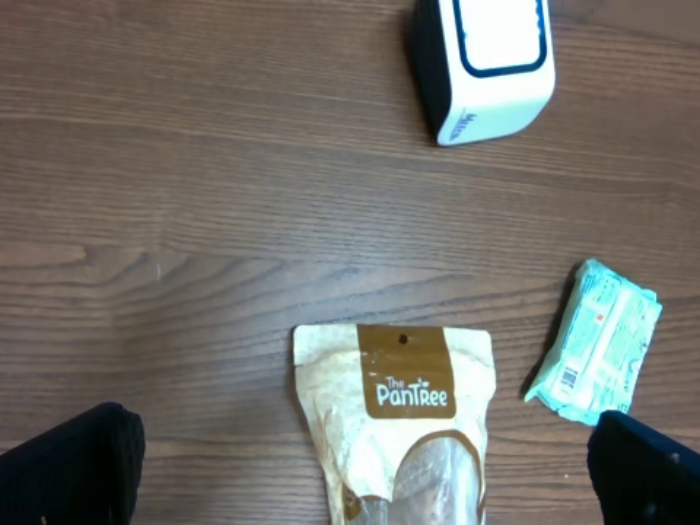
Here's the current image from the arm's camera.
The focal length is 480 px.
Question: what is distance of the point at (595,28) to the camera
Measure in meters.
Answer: 0.446m.

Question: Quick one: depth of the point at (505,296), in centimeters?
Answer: 37.7cm.

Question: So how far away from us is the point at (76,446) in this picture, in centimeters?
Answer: 7.9cm.

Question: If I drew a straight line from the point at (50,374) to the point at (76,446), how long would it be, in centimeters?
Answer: 26.7cm.

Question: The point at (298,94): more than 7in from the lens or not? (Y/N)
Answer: Y.

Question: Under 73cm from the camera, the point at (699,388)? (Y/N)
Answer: Y.

